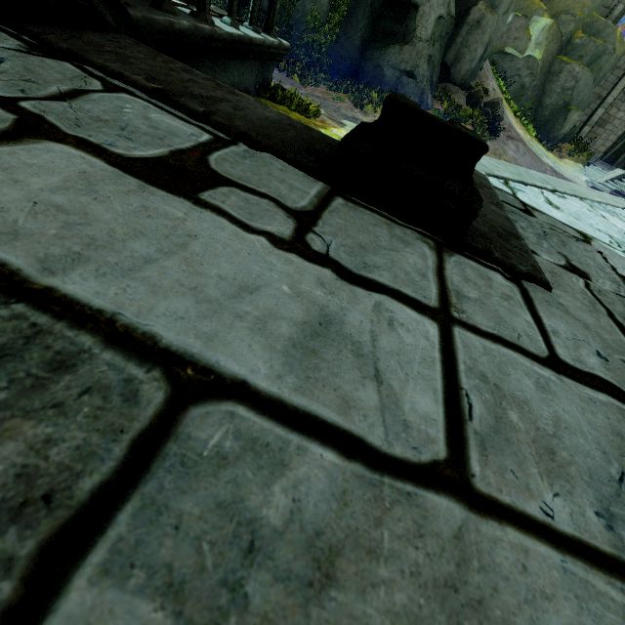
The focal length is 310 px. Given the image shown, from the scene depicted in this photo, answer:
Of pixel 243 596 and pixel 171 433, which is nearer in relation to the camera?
pixel 243 596

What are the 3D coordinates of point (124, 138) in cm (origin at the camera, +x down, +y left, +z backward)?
(-62, 67, -111)

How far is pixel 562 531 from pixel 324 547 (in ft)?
1.66

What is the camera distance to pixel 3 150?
2.73 feet

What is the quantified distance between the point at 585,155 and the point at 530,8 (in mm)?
9621

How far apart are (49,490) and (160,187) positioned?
33.7 inches

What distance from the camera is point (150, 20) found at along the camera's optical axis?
9.00ft

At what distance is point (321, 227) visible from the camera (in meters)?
1.18

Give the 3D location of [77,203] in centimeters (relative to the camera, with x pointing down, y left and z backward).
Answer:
(-28, 60, -80)

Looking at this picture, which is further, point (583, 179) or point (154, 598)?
point (583, 179)

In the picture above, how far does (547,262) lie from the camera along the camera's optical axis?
183 centimetres

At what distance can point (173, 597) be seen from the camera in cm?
37

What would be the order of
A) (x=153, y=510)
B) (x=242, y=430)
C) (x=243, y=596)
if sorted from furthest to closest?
(x=242, y=430)
(x=153, y=510)
(x=243, y=596)

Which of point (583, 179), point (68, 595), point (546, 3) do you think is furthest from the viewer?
point (546, 3)

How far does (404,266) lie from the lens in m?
1.15

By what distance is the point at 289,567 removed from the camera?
436 millimetres

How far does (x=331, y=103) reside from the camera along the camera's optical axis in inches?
434

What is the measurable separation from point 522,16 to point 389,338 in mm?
27554

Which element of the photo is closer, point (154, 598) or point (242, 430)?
point (154, 598)

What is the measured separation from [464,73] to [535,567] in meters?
19.8

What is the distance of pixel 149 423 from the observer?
49 cm

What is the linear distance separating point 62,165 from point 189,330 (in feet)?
2.24

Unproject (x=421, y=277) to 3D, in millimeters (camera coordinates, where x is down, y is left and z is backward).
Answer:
(-130, -408, -1171)
